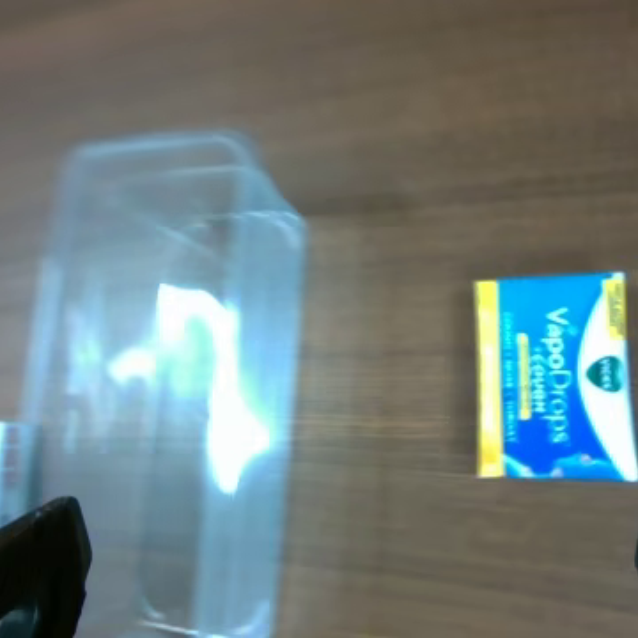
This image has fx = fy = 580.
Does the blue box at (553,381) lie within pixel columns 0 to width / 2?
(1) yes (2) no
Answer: (2)
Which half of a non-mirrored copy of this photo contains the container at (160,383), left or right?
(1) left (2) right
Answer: (1)
